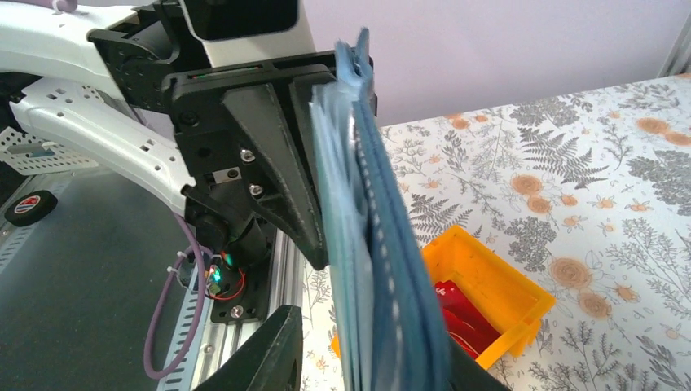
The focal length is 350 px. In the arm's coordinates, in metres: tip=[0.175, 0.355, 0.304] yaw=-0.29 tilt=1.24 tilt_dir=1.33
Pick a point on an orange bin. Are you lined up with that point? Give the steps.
Orange bin: pixel (509, 299)
Going straight down, the gripper lands: below the picture
Gap right in the picture ≈ 0.119 m
Gap up in the picture ≈ 0.135 m
Picture right, in the arm's axes = (cos(yaw), sin(yaw)) = (cos(-0.29), sin(-0.29)) = (0.958, -0.286)
Picture up, in the arm's axes = (-sin(yaw), cos(yaw)) = (0.286, 0.958)
Move = gap right × picture right + gap up × picture up = 0.119 × (0.958, -0.286) + 0.135 × (0.286, 0.958) = (0.153, 0.095) m
Goal = tip + move = (0.175, 0.355) + (0.153, 0.095) = (0.328, 0.450) m
Length of the move = √(0.153² + 0.095²) = 0.180 m
Lined up (within 0.02 m)? 0.180 ≥ 0.02, so no
